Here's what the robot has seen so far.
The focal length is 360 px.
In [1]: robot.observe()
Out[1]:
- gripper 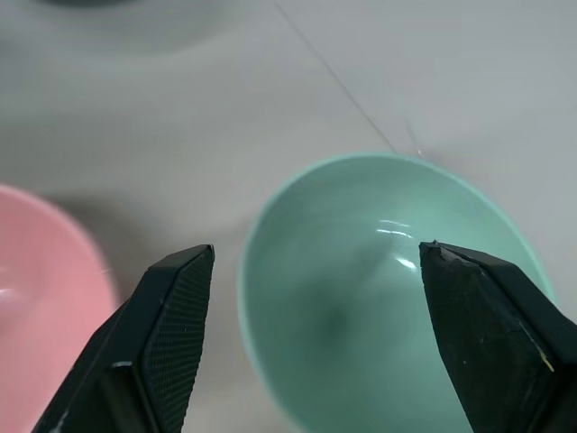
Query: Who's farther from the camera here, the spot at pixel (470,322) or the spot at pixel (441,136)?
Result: The spot at pixel (441,136).
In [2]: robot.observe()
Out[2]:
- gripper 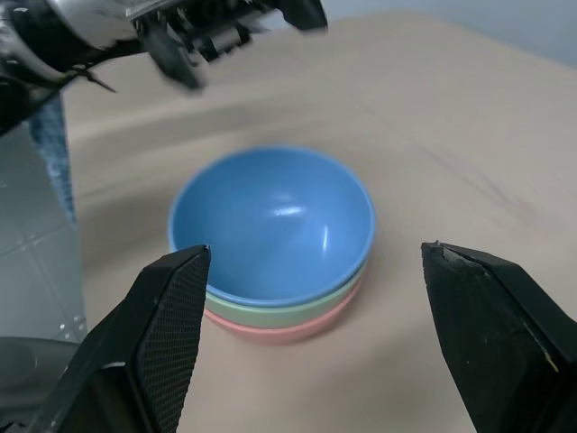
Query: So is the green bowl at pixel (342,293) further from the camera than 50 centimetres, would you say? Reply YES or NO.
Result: NO.
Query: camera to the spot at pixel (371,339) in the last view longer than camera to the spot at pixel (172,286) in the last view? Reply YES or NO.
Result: YES.
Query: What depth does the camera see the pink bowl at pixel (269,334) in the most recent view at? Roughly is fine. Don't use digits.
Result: Twenty-three centimetres.
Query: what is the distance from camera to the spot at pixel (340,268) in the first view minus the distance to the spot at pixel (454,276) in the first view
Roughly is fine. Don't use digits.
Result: Nine centimetres.
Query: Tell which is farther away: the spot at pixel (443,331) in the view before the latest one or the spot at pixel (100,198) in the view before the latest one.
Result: The spot at pixel (100,198) in the view before the latest one.
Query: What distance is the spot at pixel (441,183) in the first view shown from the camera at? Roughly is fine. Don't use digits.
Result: Seventeen centimetres.
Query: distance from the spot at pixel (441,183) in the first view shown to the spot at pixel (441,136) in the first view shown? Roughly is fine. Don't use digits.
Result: Twelve centimetres.
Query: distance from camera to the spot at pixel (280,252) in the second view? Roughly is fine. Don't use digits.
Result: Twenty-nine centimetres.
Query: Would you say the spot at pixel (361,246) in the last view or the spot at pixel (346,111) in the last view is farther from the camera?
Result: The spot at pixel (346,111) in the last view.
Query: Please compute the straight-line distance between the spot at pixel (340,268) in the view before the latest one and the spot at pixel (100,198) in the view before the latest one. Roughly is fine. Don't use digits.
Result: Fourteen centimetres.
